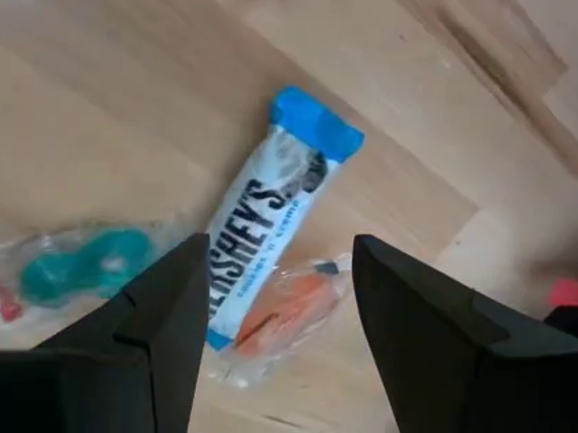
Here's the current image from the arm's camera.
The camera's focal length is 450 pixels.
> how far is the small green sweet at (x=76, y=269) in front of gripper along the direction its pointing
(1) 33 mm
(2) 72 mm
(1) 33 mm
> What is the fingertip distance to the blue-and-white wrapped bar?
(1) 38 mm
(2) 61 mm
(1) 38 mm
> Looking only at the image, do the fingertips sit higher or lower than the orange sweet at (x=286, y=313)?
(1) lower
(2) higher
(2) higher
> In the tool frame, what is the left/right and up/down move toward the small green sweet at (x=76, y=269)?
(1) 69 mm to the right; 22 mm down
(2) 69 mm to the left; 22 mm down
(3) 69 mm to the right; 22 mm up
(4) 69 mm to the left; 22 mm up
(2) 69 mm to the left; 22 mm down
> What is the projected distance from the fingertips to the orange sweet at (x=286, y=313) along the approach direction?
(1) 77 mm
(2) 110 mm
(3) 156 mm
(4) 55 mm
(4) 55 mm
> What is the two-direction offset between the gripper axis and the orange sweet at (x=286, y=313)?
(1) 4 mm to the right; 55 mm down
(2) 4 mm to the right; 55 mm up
(1) 4 mm to the right; 55 mm down
